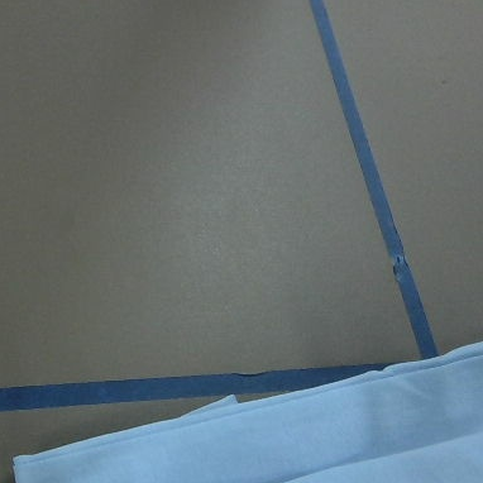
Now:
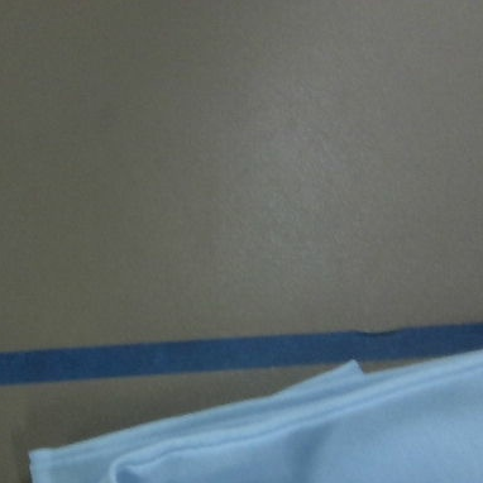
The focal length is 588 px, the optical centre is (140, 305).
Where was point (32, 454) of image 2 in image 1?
[15, 458]
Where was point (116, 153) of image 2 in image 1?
[72, 243]
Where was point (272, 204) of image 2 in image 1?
[181, 282]
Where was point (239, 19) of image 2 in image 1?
[160, 145]
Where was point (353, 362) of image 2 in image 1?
[232, 395]
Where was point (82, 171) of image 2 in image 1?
[47, 256]
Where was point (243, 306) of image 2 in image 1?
[160, 355]
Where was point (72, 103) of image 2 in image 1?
[39, 205]
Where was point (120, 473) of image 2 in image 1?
[76, 471]
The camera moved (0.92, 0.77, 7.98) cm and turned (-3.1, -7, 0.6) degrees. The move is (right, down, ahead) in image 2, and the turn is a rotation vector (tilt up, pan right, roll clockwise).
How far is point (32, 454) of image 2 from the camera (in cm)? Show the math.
Same point in image 1: (15, 458)
Lens distortion: small
Corrected for the turn = (15, 458) rotated by (3.1, 7, -0.6) degrees = (91, 423)
Shift in x = 91 - 32 = 59 px
Pixels from centre = 91 - 140 = -49 px
Depth = (focal length × move right - pixels from centre × move ahead) / shift = (588 × 0.92 - (-49) × 7.98) / 59 = (540.96 - (-391.02)) / 59 = 931.98 / 59 = 15.8 cm
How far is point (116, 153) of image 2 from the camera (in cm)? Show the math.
Same point in image 1: (72, 243)
Lens distortion: small
Corrected for the turn = (72, 243) rotated by (3.1, 7, -0.6) degrees = (143, 211)
Shift in y = 211 - 153 = 58 px
Pixels from centre = 211 - 305 = -94 px
Depth = (focal length × move down - pixels from centre × move ahead) / shift = (588 × 0.77 - (-94) × 7.98) / 58 = (452.76 - (-750.12)) / 58 = 1202.88 / 58 = 20.7 cm
